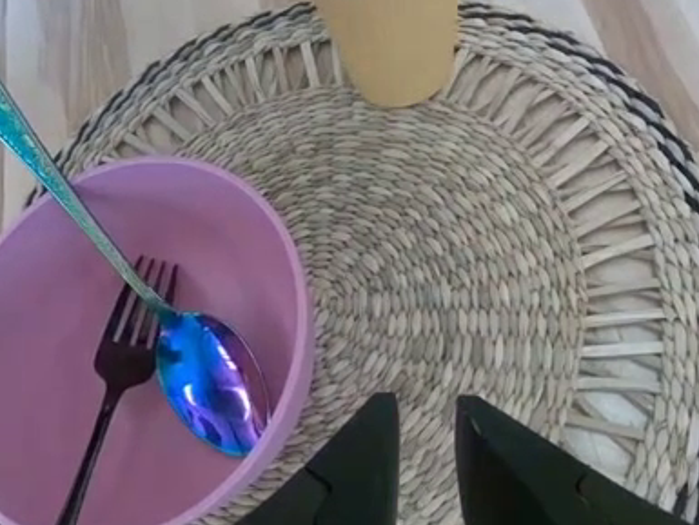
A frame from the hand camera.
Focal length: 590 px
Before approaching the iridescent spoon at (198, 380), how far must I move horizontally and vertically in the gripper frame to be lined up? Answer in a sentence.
In gripper coordinates, pointing the fingers straight at the iridescent spoon at (198, 380) calls for a shift of 8.5 cm to the left and 5.6 cm down.
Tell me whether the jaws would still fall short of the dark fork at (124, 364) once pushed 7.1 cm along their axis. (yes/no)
Yes
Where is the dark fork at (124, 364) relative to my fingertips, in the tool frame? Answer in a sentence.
The TCP reaches the dark fork at (124, 364) after a tool-frame translation of 11.8 cm to the left, 5.2 cm down and 13.3 cm forward.
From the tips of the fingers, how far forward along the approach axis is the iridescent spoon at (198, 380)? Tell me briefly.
Around 12.7 cm to go.
